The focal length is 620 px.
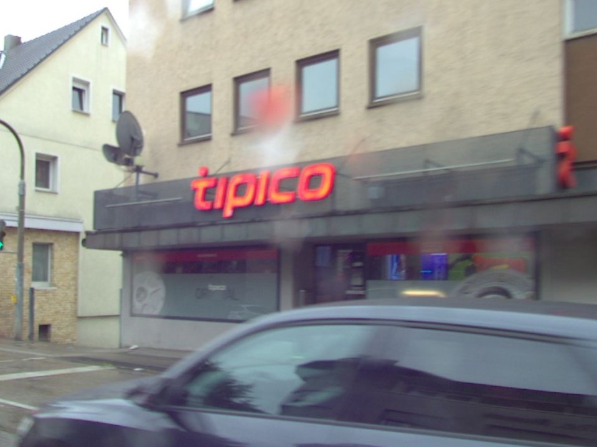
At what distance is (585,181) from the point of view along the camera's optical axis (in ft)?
30.4

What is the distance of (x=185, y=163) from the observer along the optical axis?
1331 cm

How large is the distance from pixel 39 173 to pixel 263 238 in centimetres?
1245

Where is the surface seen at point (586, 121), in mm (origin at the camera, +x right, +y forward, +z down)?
(3885, 9354, -1332)

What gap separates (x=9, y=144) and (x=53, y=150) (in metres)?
1.63

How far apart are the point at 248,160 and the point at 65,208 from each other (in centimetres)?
1031

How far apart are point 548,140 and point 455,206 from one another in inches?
55.8

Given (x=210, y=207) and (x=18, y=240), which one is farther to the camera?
(x=18, y=240)

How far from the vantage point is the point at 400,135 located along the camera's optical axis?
10.7 meters

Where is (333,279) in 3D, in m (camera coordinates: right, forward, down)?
(0.62, 11.80, 1.02)

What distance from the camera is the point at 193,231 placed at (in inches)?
452

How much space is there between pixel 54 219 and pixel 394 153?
13374mm

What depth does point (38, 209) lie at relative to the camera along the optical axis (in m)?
19.2

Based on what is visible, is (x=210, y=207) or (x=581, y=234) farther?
(x=210, y=207)

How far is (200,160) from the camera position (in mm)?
13054

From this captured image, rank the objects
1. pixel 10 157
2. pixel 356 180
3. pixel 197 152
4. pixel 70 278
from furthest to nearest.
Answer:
pixel 70 278 > pixel 10 157 > pixel 197 152 > pixel 356 180

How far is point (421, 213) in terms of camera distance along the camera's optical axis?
9.17 metres

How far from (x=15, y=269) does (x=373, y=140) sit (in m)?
10.4

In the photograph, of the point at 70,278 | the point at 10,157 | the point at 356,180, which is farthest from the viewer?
the point at 70,278

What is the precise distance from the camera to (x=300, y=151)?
38.3 ft

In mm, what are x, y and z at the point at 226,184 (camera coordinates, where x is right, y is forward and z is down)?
(-1296, 11124, -667)

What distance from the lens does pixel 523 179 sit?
28.5 feet

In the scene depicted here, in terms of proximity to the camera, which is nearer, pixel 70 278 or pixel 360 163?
pixel 360 163
